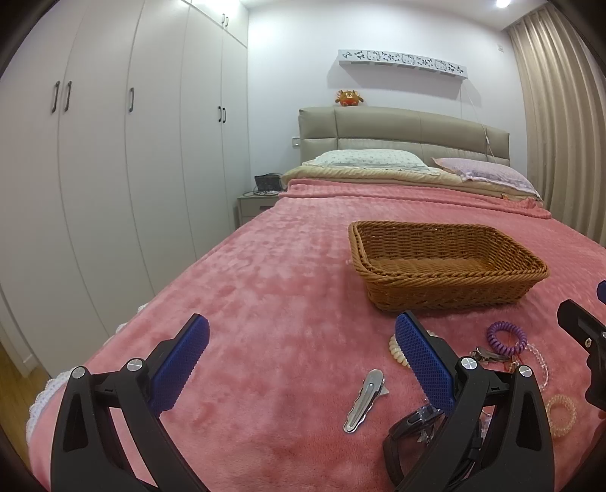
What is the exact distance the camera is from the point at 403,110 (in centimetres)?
148.1

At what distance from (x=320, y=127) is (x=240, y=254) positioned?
1552mm

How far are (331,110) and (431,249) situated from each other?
1.642 m

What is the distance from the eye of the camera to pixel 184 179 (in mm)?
1184

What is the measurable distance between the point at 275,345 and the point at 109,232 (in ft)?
3.079

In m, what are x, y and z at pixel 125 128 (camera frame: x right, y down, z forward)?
(-0.784, -0.537, 0.695)

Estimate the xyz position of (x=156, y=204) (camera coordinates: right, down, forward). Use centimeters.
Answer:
(-73.5, -23.2, 99.1)

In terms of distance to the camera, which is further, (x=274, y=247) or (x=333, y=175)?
(x=333, y=175)

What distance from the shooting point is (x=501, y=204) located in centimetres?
93.1

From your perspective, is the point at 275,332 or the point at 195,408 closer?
the point at 195,408

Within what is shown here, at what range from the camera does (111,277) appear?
2.406 ft

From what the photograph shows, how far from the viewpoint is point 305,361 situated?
19.0 cm

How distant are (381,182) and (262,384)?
1169 mm

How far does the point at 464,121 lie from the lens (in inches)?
54.28

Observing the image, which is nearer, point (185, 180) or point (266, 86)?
point (185, 180)

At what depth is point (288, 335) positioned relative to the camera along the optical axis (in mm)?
224

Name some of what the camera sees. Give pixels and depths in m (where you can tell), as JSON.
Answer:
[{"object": "silver clip", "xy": [363, 399], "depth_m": 0.145}, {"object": "white wardrobe", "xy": [113, 170], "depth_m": 0.692}, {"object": "pink blanket", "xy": [264, 302], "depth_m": 0.278}, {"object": "brown wicker basket", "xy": [447, 265], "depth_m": 0.326}, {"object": "nightstand", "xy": [257, 206]}]

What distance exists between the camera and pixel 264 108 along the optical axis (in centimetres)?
181.0
